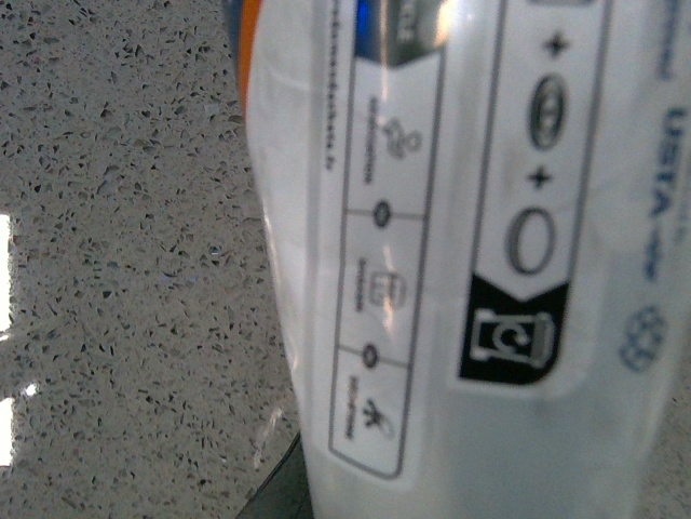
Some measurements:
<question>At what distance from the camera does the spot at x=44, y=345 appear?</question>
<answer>13.0 cm</answer>
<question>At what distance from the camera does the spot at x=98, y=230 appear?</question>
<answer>12.8 cm</answer>
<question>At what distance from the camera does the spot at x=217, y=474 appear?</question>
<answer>14.5 cm</answer>
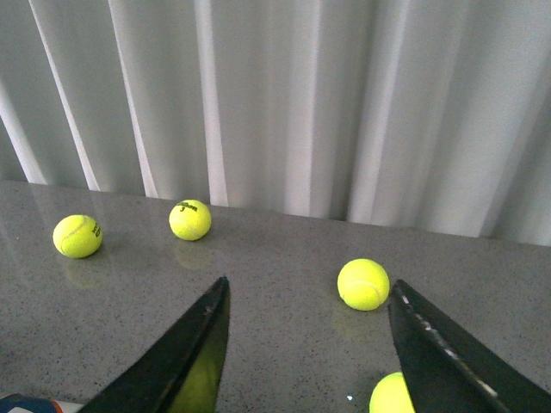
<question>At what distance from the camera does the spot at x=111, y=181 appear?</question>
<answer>74.5 cm</answer>
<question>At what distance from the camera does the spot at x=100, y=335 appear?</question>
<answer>42.0 cm</answer>
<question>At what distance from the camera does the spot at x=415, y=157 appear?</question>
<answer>58.7 cm</answer>
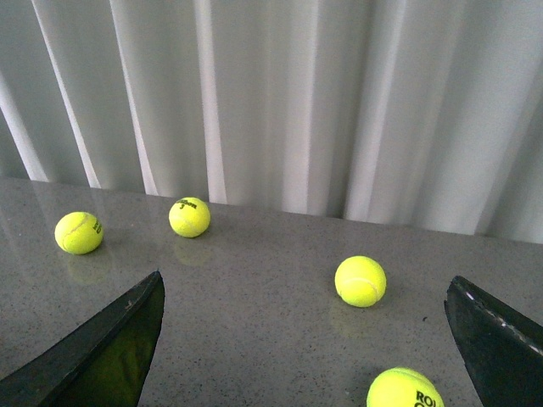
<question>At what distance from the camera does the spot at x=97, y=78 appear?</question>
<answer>62.8 cm</answer>
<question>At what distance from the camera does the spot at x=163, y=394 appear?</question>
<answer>35.4 cm</answer>
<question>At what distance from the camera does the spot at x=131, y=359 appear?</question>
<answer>8.1 cm</answer>
